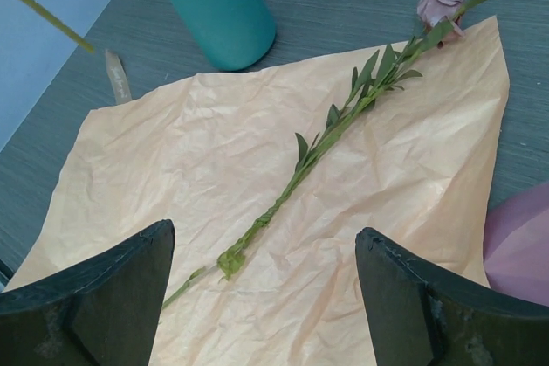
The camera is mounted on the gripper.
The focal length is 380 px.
which direction does the green leafy stem @ (394,72) need to be dragged to reach the vase @ (220,6), right or left?
[a] right [b] left
Answer: b
Should the robot shift its gripper right or left to make more space between the gripper and the paper @ (181,156)?
[a] right [b] left
Answer: a
